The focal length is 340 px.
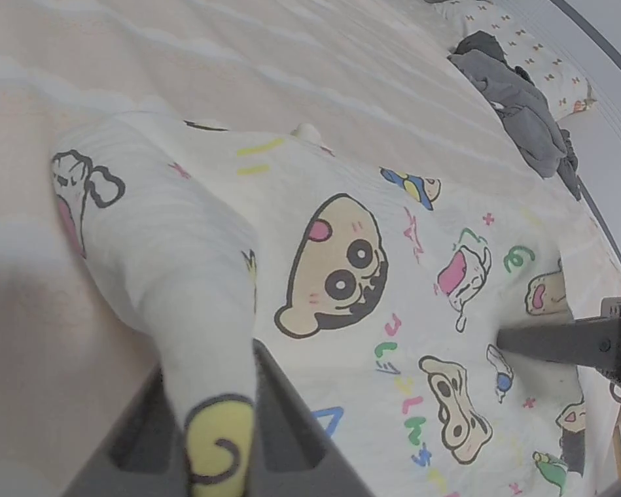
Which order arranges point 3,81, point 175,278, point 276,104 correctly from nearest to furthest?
point 175,278 < point 3,81 < point 276,104

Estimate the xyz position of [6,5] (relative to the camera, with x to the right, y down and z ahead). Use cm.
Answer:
(-15.8, -12.5, 10.0)

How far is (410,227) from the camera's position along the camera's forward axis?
0.159m

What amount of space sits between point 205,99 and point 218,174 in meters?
0.093

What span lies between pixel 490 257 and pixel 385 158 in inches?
4.36

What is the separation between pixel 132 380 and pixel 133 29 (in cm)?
18.9

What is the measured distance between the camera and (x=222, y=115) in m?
0.170

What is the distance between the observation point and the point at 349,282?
0.125 metres

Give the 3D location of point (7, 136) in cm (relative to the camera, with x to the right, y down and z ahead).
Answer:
(-11.3, -3.8, 9.0)

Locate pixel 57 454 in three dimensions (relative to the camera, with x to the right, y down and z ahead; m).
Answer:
(-0.063, 0.062, 0.073)

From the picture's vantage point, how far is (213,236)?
3.10 inches

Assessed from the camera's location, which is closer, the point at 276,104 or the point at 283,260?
the point at 283,260

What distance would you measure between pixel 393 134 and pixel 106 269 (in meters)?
0.275

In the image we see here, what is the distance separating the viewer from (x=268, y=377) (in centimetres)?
7.4

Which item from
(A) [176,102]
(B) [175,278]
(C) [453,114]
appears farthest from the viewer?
(C) [453,114]

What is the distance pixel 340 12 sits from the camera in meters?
0.417

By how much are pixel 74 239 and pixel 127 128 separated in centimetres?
3.9

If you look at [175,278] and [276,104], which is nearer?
[175,278]

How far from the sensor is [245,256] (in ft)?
0.278

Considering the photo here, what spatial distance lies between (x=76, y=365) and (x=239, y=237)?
6.3cm

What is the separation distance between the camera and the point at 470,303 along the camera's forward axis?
188mm

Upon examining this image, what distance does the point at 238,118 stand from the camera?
0.582 ft
